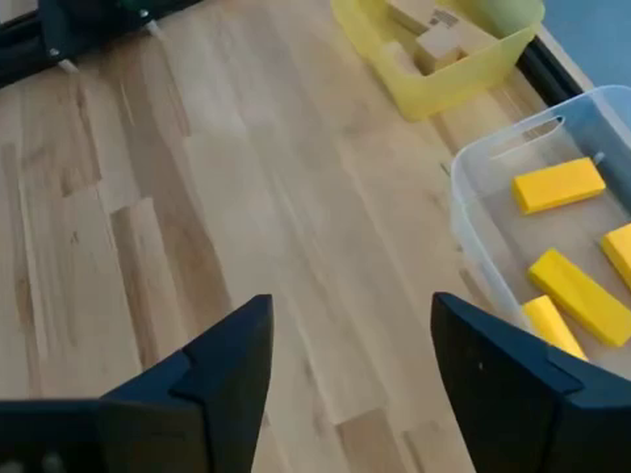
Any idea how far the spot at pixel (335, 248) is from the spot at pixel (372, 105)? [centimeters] 14.7 cm
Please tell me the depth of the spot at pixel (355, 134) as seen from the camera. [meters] 0.395 m
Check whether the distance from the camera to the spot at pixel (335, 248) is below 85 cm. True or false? true
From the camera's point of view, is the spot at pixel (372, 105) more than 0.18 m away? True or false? true
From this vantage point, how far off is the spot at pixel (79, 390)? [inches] 13.7 in
